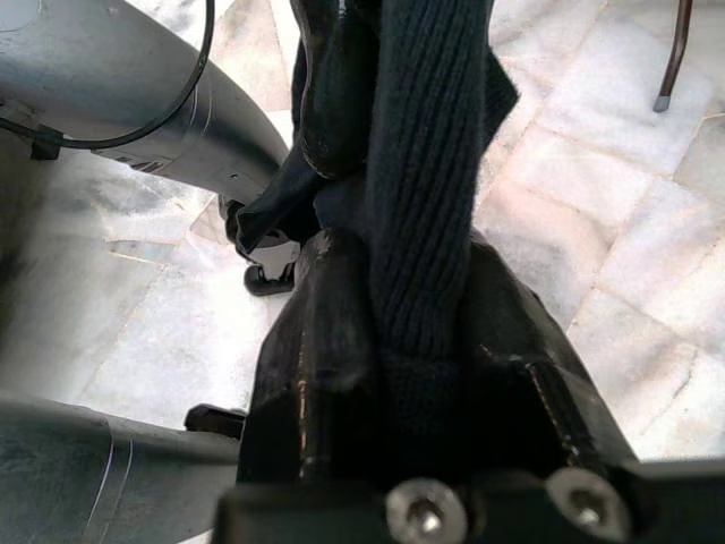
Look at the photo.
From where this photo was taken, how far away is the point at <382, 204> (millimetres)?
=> Roughly 62 mm from the viewpoint.
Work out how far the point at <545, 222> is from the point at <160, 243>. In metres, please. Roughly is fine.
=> It's about 0.73 m.
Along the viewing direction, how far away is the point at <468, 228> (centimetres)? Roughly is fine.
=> 6 cm.
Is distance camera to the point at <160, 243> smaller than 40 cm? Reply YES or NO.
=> NO
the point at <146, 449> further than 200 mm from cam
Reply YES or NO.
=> YES
